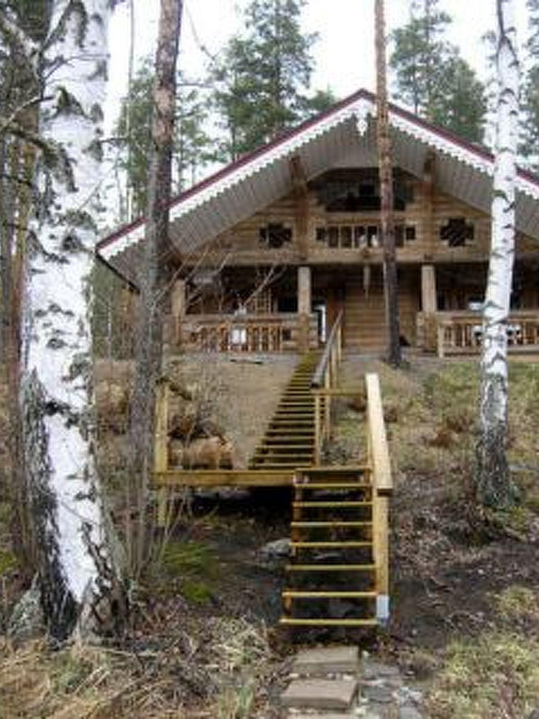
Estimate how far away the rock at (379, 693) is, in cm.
461.3
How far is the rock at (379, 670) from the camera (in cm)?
505.5
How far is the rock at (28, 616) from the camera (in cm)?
427.3
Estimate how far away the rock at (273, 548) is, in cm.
724.6
